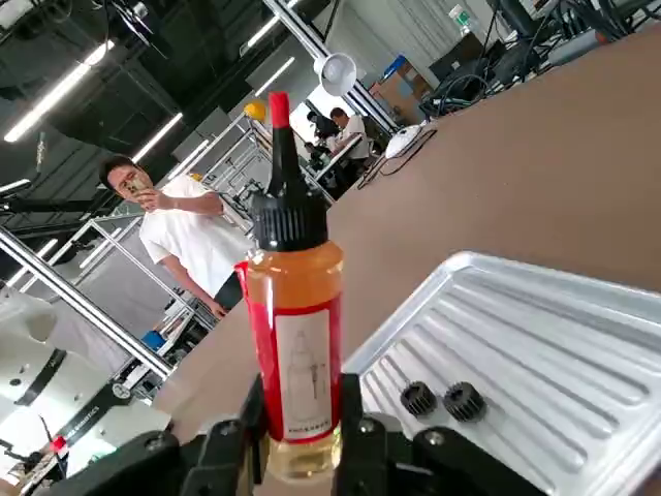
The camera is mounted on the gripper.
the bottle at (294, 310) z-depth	11.5 centimeters
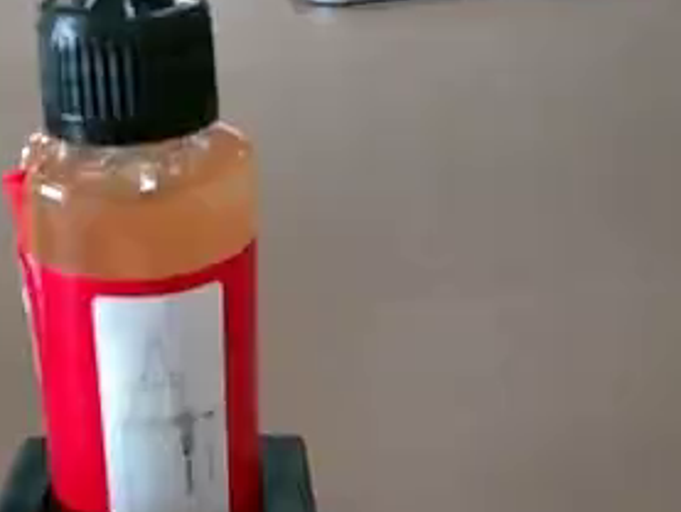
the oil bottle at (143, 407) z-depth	12.0 centimeters
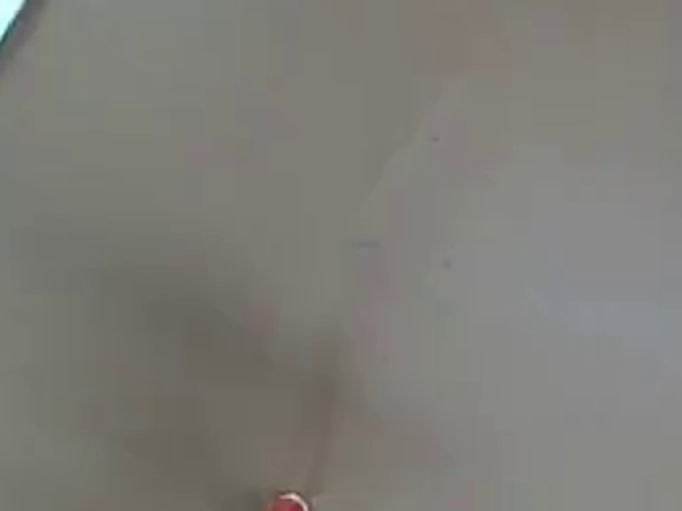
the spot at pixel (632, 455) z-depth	59.3 centimeters
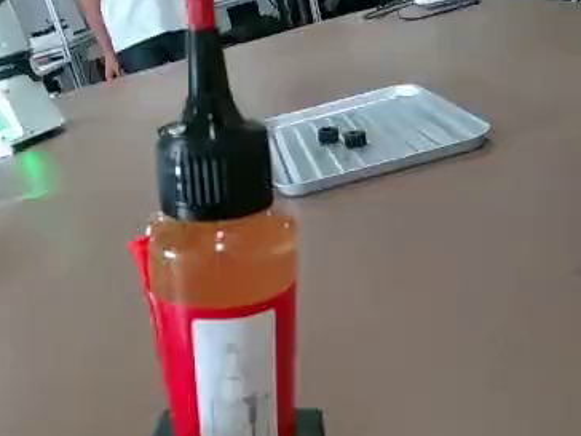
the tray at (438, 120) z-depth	61.8 centimeters
